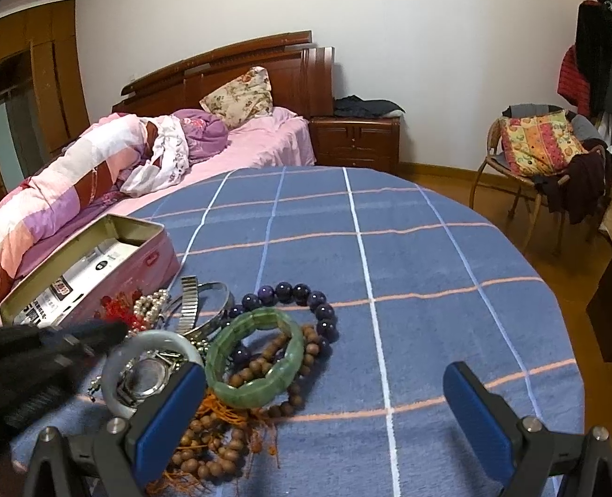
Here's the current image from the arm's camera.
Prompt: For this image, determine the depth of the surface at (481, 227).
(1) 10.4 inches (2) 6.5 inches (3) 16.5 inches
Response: 1

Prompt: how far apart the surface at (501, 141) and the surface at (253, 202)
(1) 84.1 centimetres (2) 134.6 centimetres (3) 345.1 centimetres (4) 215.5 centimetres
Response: 2

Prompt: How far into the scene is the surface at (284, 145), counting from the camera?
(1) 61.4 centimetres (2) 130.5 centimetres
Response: 2

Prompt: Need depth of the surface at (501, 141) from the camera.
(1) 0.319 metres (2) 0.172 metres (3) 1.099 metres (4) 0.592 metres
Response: 3

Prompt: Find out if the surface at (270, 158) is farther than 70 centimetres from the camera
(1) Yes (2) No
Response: 1

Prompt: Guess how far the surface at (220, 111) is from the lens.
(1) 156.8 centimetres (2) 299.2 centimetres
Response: 1

